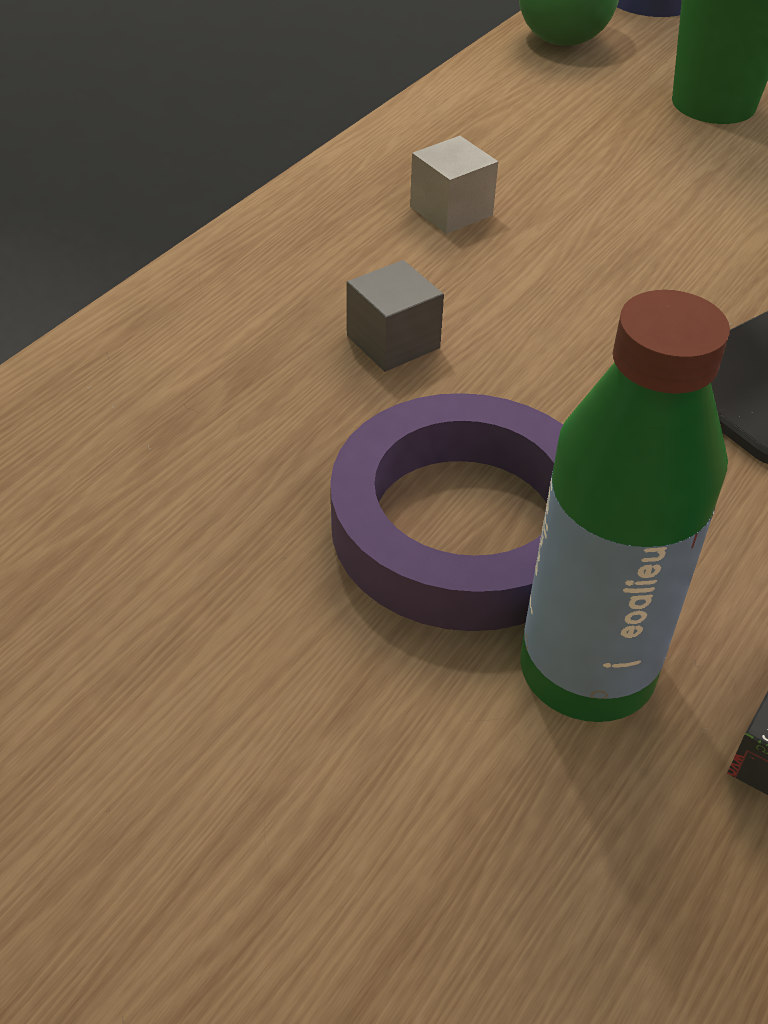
Comparing the roll of tape with the block at (394, 315), the nearer to the camera is the roll of tape.
Measured across, the bottle at (628, 511) comes to 5 centimeters.
